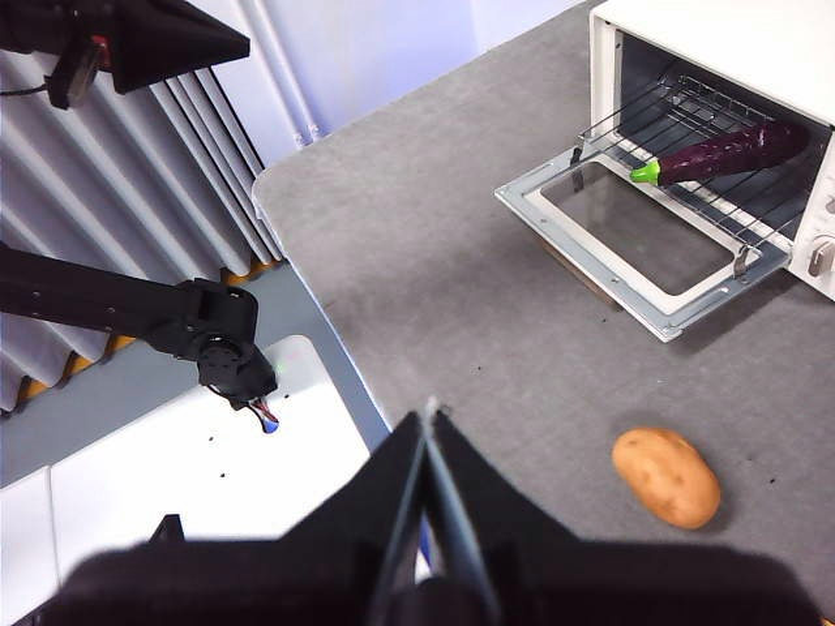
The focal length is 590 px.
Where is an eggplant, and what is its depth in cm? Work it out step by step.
Location: (766, 144)
Edges: (715, 137), (723, 174)
Size in pixels = sqrt((723 - 715)^2 + (174 - 137)^2) = 38 px
Real size: about 3.8 cm
Distance from the camera = focal length * real size / size in pixels = 590 * 3.8 / 38 = 59.0 cm
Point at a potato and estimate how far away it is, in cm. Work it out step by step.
Location: (662, 468)
Edges: (641, 501), (693, 448)
Size in pixels = sqrt((693 - 641)^2 + (501 - 448)^2) = 74 px
Real size: about 6.1 cm
Distance from the camera = focal length * real size / size in pixels = 590 * 6.1 / 74 = 48.6 cm
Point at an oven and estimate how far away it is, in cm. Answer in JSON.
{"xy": [685, 74], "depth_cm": 72.1}
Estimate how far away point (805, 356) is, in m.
0.564
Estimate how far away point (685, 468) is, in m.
0.470
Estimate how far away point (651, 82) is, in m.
0.729
